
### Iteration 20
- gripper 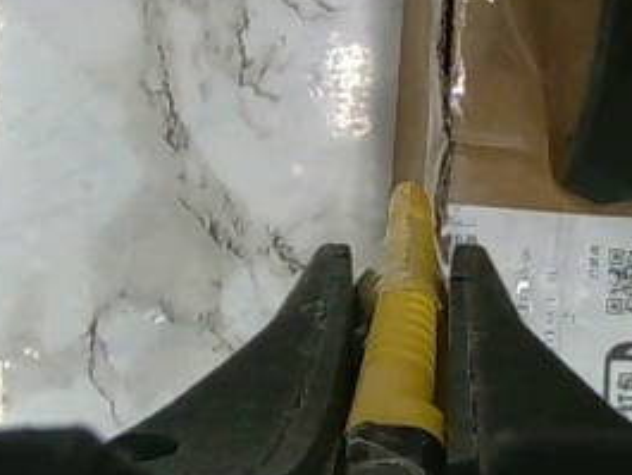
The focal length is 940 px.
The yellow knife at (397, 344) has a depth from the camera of 0.109 metres.
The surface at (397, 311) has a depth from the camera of 0.117 metres.

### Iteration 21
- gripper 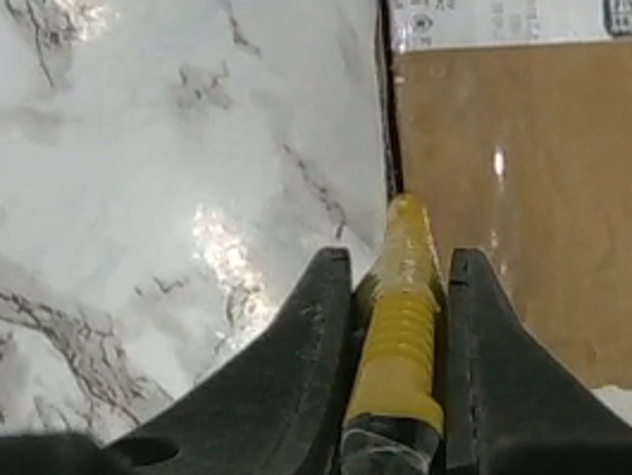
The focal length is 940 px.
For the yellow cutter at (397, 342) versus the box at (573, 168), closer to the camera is the yellow cutter.
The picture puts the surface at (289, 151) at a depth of 0.262 metres.
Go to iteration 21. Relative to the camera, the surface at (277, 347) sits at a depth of 0.105 metres.
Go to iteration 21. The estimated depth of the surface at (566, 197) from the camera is 0.183 metres.

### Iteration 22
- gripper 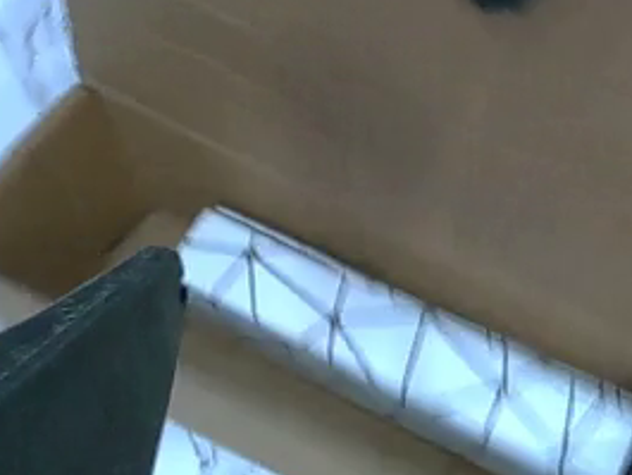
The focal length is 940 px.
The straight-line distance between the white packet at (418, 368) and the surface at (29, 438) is 0.221 metres.
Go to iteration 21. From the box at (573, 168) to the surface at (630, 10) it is 0.033 metres.

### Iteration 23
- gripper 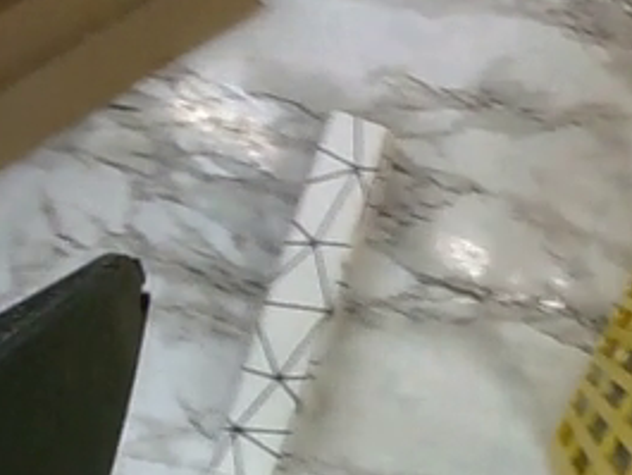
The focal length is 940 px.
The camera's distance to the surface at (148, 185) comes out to 0.468 metres.
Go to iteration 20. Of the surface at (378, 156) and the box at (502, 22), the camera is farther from the surface at (378, 156).
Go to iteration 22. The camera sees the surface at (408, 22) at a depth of 0.222 metres.
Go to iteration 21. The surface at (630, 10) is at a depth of 0.172 metres.
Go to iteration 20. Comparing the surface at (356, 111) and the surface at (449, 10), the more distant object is the surface at (356, 111).
